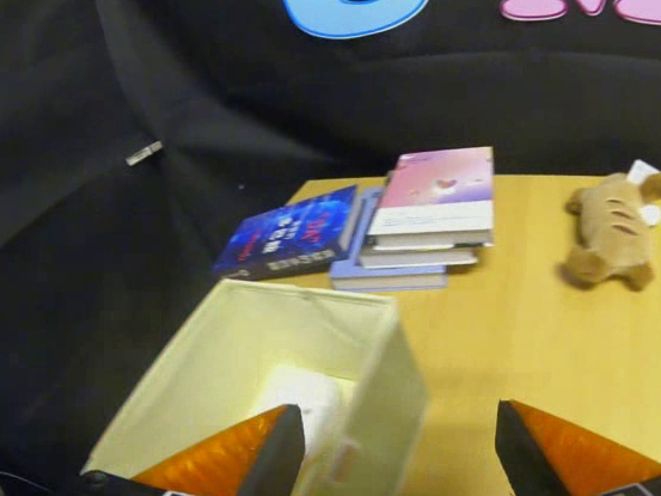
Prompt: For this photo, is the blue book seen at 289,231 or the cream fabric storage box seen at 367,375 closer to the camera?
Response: The cream fabric storage box

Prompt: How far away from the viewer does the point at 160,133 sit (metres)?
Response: 0.982m

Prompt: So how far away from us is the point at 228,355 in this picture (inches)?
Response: 15.7in

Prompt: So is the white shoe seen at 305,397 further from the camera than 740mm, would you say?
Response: No

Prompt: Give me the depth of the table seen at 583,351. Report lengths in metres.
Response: 0.358m

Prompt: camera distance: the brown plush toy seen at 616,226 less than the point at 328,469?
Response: No

